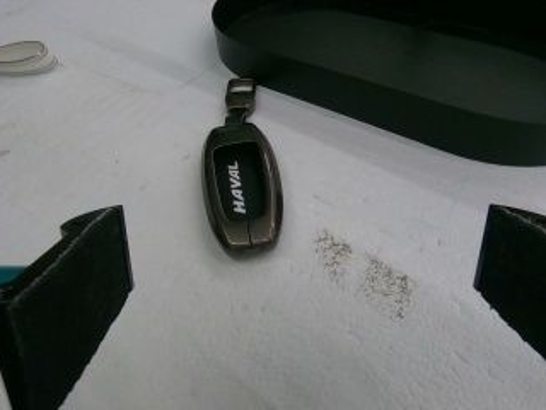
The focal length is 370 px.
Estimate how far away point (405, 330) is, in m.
0.151
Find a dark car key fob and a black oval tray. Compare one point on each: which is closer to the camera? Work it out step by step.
Dark car key fob: pixel (241, 178), depth ~ 19.6 cm
Black oval tray: pixel (487, 79), depth ~ 25.6 cm
Comparison: 19.6 < 25.6
Closer to the camera: dark car key fob
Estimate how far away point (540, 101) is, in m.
0.237
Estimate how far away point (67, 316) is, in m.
0.067
